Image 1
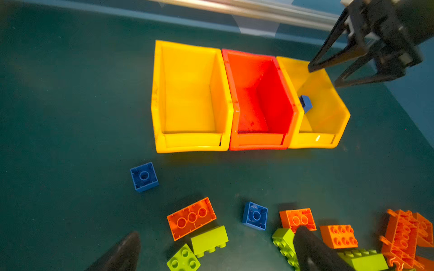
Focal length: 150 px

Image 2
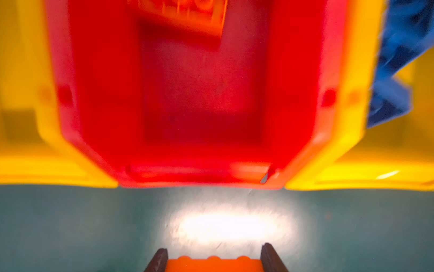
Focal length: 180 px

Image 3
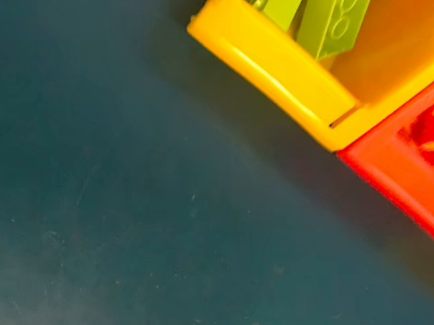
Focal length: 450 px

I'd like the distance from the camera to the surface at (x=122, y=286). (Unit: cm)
25.3
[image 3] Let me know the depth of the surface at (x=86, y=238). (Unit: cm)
24.3
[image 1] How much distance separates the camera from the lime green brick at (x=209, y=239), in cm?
20.5
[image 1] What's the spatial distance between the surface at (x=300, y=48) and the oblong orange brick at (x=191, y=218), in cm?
58.7
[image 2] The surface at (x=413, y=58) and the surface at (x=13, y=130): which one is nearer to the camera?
surface at (x=413, y=58)
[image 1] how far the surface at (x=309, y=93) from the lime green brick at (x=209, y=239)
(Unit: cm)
36.4
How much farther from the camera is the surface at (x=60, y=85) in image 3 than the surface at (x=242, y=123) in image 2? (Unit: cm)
8.6
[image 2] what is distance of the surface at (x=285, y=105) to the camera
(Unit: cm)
11.0
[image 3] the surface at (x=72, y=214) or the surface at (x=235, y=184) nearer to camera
surface at (x=72, y=214)
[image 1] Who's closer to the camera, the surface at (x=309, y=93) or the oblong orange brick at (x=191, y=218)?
oblong orange brick at (x=191, y=218)
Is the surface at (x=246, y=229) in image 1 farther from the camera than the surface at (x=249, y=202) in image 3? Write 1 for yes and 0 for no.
0
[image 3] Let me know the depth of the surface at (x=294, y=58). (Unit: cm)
27.8
